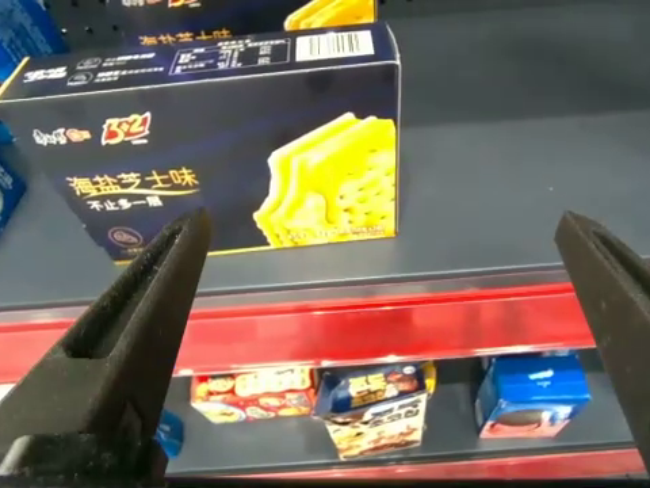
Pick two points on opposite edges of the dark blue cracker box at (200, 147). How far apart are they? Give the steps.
Real size ≈ 15.5 cm
Edge pixels: (35, 163), (397, 129)
Size in pixels = sqrt((397 - 35)^2 + (163 - 129)^2) = 364 px
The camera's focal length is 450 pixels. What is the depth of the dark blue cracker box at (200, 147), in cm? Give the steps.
Distance from the camera = focal length * real size / size in pixels = 450 * 15.5 / 364 = 19.2 cm
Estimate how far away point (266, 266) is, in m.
0.237
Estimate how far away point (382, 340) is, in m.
0.234
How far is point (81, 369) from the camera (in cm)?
7.4
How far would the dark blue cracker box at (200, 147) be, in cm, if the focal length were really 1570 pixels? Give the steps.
Distance from the camera = focal length * real size / size in pixels = 1570 * 15.5 / 364 = 66.9 cm
